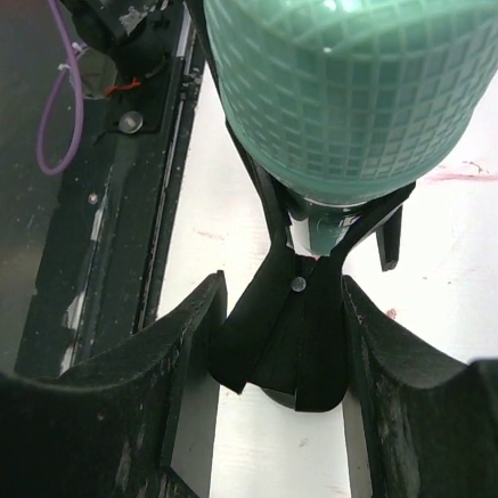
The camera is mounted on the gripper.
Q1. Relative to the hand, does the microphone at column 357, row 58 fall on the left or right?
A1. right

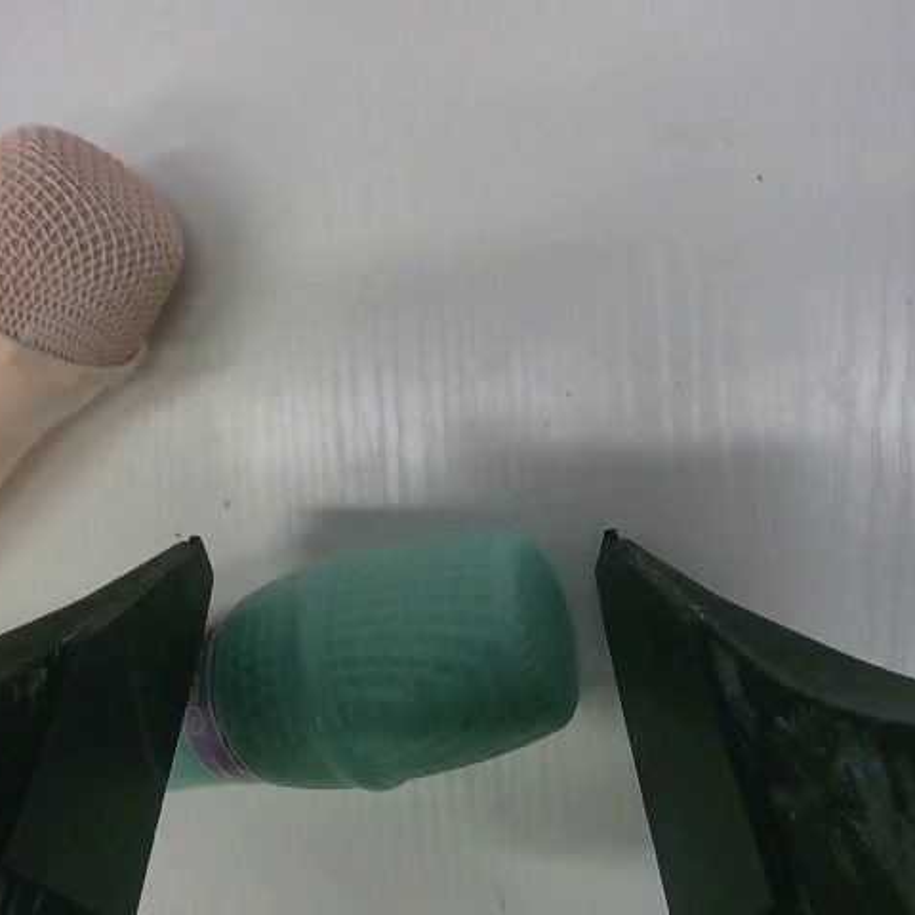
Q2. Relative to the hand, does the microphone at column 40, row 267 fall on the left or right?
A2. left

